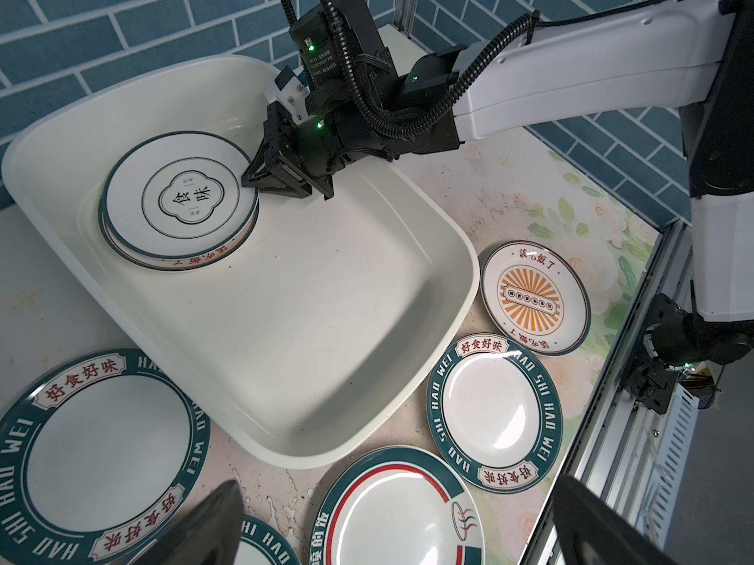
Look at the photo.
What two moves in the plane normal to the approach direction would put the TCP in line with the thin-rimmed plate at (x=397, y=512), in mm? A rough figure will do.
right 4 mm, down 253 mm
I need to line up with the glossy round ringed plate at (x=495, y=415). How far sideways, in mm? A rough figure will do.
right 133 mm
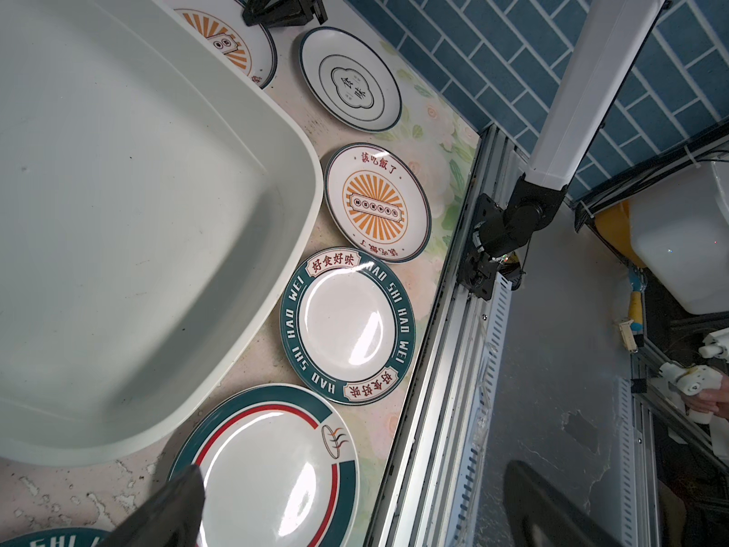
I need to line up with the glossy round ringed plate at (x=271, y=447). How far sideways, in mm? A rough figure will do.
left 79 mm
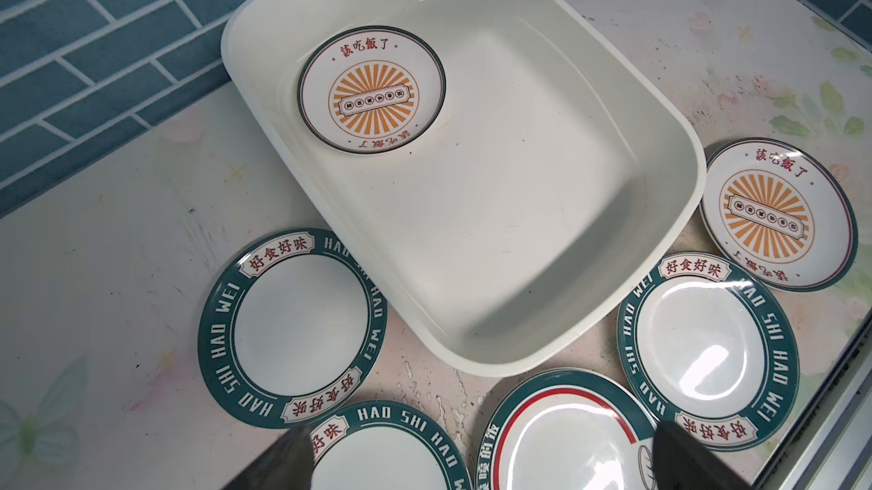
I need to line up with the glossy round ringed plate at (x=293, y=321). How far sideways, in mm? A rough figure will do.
left 189 mm
